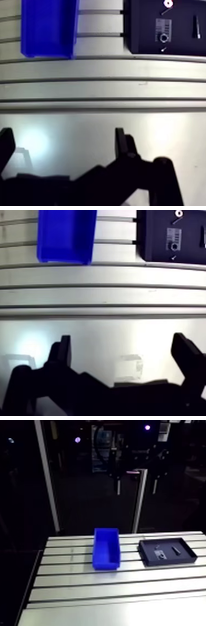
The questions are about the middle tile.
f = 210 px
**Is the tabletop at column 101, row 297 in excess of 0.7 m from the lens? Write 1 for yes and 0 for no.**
0

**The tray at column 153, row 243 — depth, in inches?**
It's roughly 17.1 in from the lens.

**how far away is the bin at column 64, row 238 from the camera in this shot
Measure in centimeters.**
It's about 41.5 cm away.

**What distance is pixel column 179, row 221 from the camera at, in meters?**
Pixel column 179, row 221 sits about 0.416 m away.

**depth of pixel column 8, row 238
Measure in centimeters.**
Around 40.2 cm.

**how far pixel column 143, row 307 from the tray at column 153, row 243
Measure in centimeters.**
About 15.8 cm apart.

